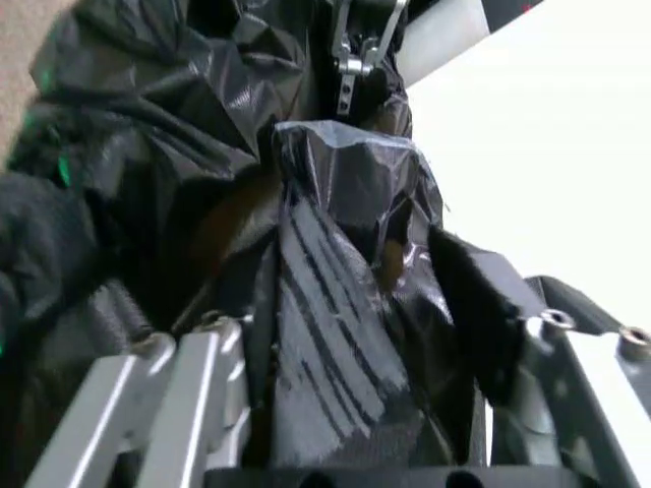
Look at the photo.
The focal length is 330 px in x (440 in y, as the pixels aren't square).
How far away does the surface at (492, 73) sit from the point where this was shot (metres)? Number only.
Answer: 0.644
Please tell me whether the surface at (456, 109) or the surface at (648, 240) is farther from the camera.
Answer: surface at (456, 109)
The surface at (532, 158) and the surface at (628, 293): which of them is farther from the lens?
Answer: surface at (532, 158)
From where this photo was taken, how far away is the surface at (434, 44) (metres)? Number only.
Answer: 1.021
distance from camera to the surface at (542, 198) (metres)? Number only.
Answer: 0.504
